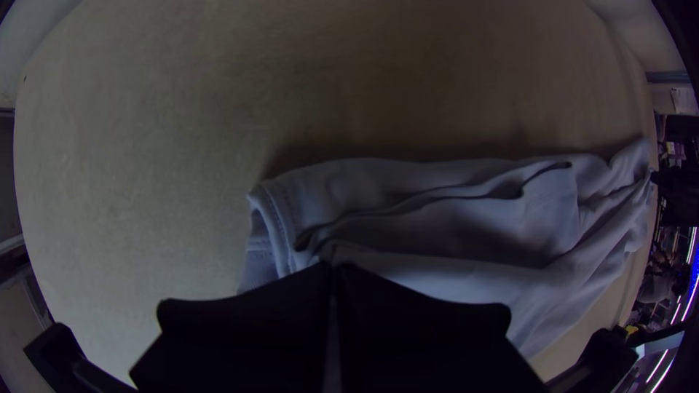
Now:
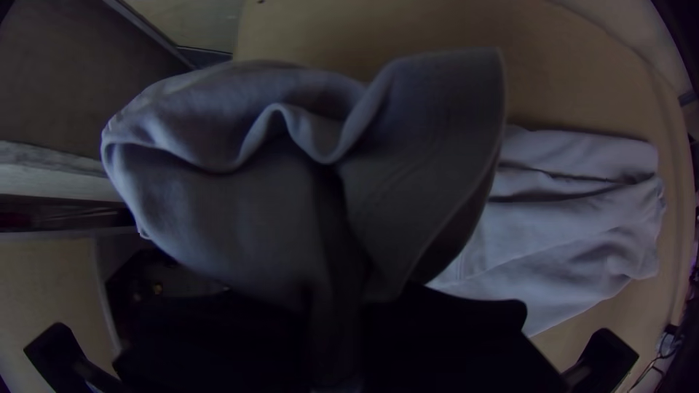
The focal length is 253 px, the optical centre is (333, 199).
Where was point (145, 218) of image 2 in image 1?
moved
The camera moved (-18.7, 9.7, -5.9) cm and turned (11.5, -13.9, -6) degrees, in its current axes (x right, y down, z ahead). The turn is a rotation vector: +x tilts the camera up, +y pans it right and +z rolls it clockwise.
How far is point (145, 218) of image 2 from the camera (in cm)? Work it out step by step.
Match in image 1: it moved, so can't triangulate
Depth by eye ≈ 6.3 cm
